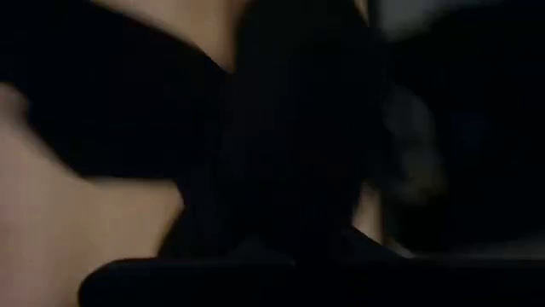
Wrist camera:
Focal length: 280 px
> What distance is the spot at pixel (100, 191) from the camera at? Give it in m. Roughly is fine. Leave out the unit.
0.28
> What distance is the spot at pixel (31, 228) from the camera at? Give it in m. Roughly is fine. Leave out the unit.
0.28
> What distance is the spot at pixel (372, 247) from the camera at? Give it in m. Roughly is fine. Leave out the unit.
0.06
> What distance is the spot at pixel (71, 286) from the camera at? Give it in m. Roughly is fine. Leave out the unit.
0.28
> What distance is the spot at pixel (369, 246) from the camera at? Give it in m. Roughly is fine. Leave out the unit.
0.06
> What distance is the spot at pixel (240, 35) from the camera at? Give it in m. Roughly is fine. Leave out the unit.
0.29
> Where along the depth axis is the spot at pixel (45, 218), counting from the camera? Give it in m. Roughly is fine. Leave out the unit.
0.28
